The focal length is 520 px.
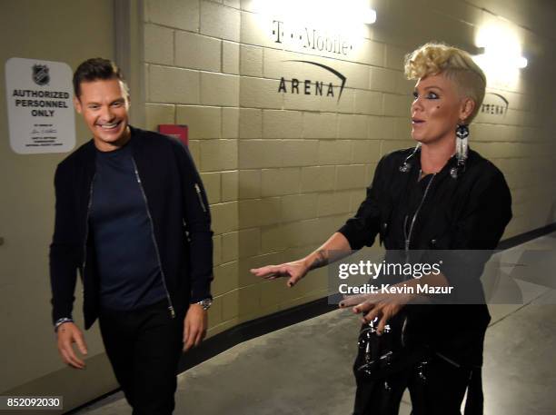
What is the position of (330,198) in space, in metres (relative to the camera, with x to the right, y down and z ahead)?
(0.41, -0.07, 4.06)

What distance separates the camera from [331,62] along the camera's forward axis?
3811 mm

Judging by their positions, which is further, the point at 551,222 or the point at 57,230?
the point at 551,222

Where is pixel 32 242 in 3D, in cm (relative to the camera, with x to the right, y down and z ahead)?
(-111, 16, 234)

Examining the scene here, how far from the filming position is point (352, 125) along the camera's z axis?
4133mm

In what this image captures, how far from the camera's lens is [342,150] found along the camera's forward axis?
408 centimetres

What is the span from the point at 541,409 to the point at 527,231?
4.82m

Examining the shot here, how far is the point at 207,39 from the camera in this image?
295 cm

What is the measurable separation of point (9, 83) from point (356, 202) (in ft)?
9.41

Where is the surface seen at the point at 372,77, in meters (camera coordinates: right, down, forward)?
(0.77, -1.06, 4.21)

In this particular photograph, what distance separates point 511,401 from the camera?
2877mm

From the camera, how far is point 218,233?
10.6ft

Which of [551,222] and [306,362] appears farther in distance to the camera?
[551,222]

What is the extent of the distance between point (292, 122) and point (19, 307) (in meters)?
2.08

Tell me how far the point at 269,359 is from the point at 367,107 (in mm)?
2157

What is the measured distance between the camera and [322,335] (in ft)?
12.3

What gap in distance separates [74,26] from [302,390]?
2.23 metres

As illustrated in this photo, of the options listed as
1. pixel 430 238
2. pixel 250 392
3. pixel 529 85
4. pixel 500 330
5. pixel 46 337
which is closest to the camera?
pixel 430 238

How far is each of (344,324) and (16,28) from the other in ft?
9.58

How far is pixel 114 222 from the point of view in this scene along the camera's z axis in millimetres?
1683

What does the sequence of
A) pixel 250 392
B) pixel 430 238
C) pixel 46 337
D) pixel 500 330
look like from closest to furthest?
1. pixel 430 238
2. pixel 46 337
3. pixel 250 392
4. pixel 500 330

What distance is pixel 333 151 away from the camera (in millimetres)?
4000

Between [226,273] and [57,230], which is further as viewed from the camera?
[226,273]
